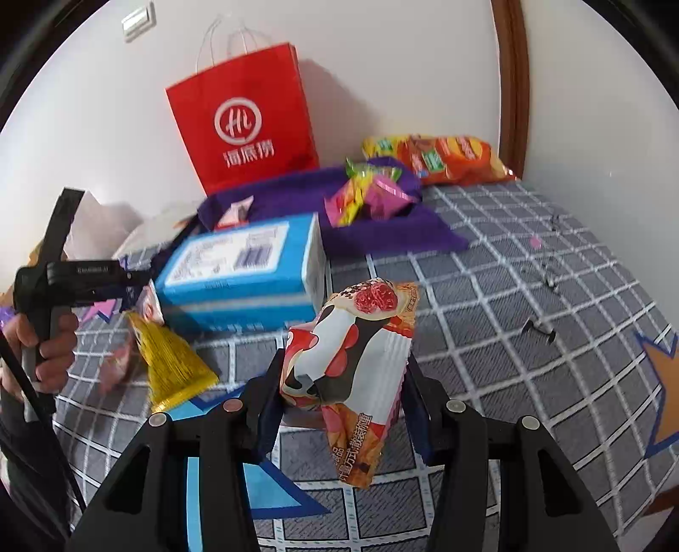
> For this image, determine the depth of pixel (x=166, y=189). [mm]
Depth: 506 millimeters.
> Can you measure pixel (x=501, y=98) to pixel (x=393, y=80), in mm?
279 millimeters or so.
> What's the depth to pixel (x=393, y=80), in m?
Maybe 0.404 meters.
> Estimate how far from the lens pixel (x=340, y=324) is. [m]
Depth: 0.089 meters.
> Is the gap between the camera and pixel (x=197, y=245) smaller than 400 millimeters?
yes
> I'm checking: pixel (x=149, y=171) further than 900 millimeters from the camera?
no
